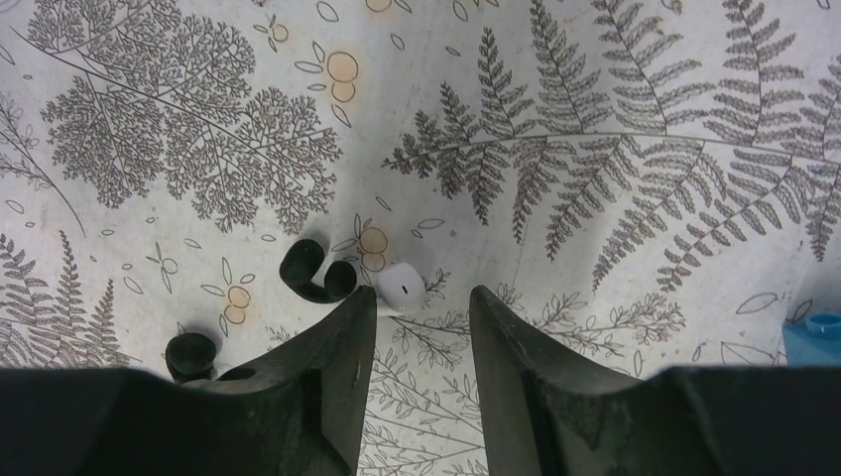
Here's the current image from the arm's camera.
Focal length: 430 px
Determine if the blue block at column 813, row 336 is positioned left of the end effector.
Nope.
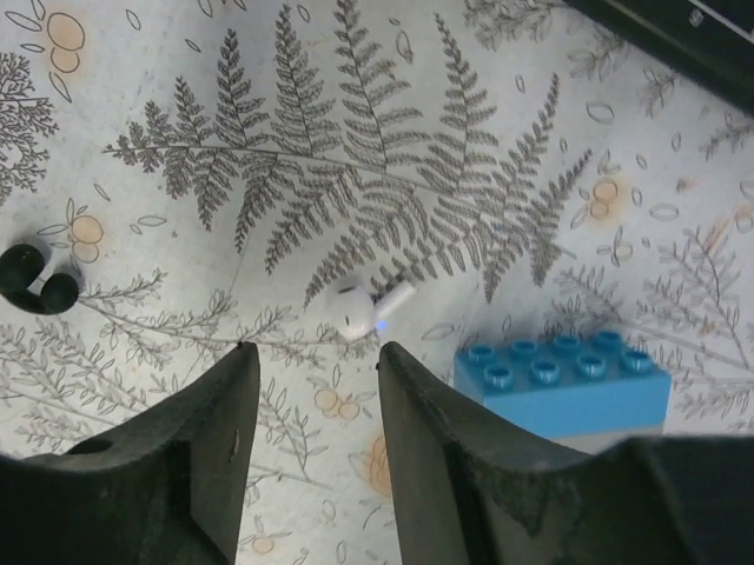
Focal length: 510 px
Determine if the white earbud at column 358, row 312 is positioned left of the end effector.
Nope.
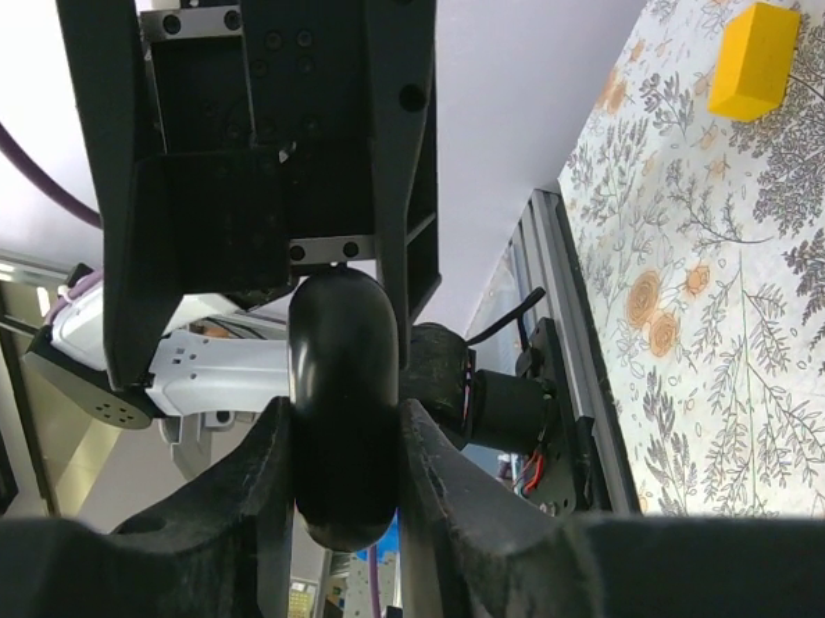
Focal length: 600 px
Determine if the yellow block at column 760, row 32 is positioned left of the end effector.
Nope.
